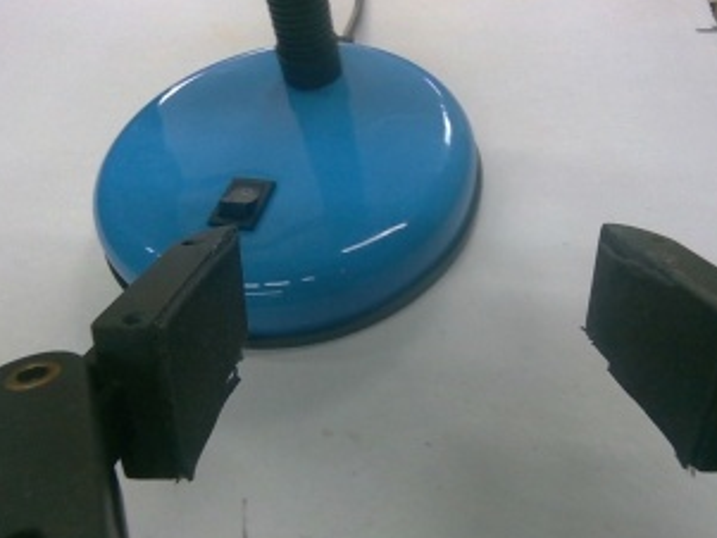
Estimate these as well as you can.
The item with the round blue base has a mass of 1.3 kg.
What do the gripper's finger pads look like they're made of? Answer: They look like they're covered in a dark, rubbery or foam-like material with ragged edges.
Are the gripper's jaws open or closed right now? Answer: Wide open
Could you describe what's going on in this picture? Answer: A shiny blue round base with a black switch and a dark ribbed stem rests on a whitish surface, with a cord behind it. Two black gripper jaws reach in from the left and right in the foreground.
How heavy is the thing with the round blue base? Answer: It has a mass of 1.3 kg.
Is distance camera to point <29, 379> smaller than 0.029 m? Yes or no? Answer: no
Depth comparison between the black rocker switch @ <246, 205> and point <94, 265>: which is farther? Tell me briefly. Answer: Point <94, 265> is more distant.
